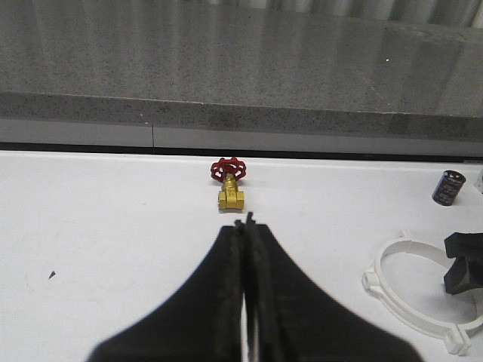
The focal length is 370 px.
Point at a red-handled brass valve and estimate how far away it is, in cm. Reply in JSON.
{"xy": [227, 171], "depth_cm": 53.0}
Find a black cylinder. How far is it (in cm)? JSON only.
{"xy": [451, 181], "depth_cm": 52.9}
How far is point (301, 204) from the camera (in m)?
0.530
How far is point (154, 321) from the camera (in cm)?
6.6
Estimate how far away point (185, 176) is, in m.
0.557
